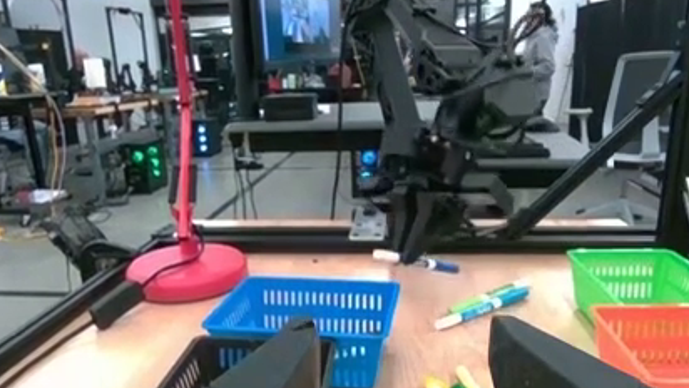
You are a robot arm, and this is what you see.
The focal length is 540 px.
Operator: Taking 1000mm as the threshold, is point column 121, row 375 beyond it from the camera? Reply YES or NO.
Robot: NO
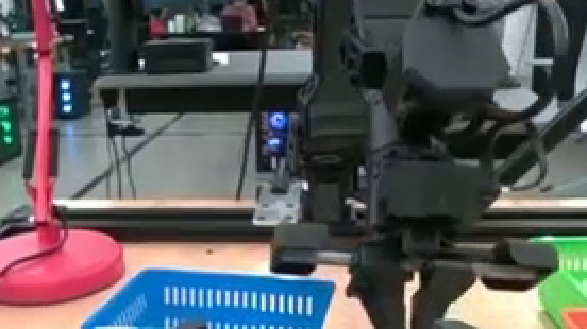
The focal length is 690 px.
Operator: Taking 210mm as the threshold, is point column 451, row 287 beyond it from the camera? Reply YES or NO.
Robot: YES
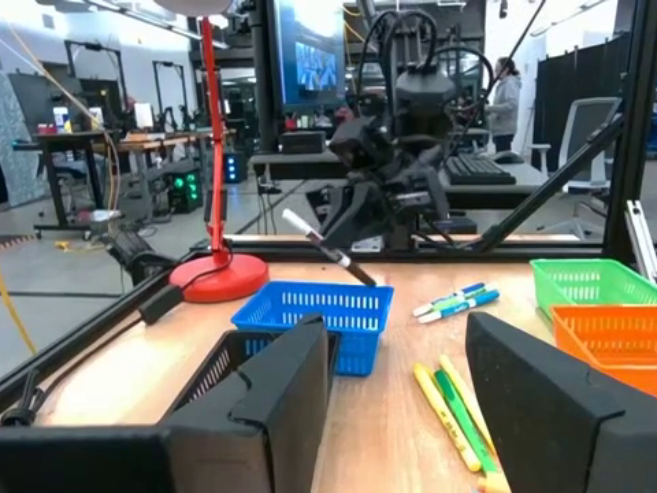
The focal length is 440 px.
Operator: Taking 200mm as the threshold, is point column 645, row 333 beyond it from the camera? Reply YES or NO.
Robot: YES
